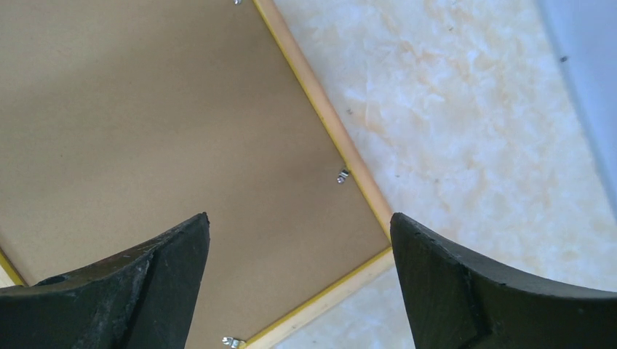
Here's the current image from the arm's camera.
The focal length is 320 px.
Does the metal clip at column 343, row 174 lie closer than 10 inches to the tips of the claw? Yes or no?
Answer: yes
